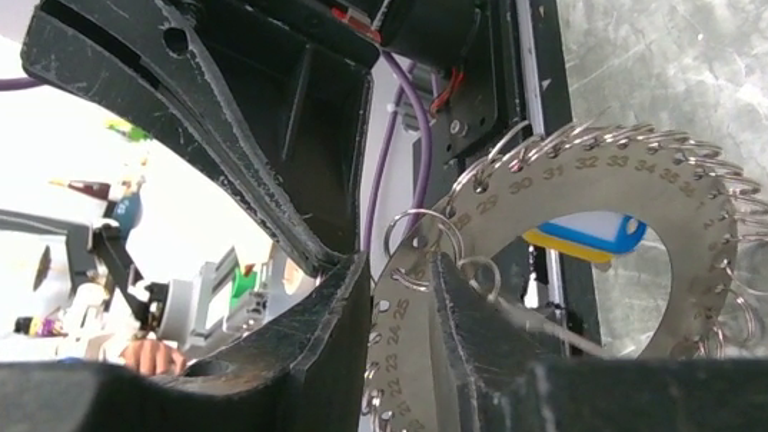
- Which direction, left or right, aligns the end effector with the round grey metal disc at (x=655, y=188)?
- right
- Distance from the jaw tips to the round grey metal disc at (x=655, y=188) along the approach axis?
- 3.3 cm
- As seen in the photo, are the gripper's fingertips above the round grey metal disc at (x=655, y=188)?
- no
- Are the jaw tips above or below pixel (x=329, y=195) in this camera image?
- below
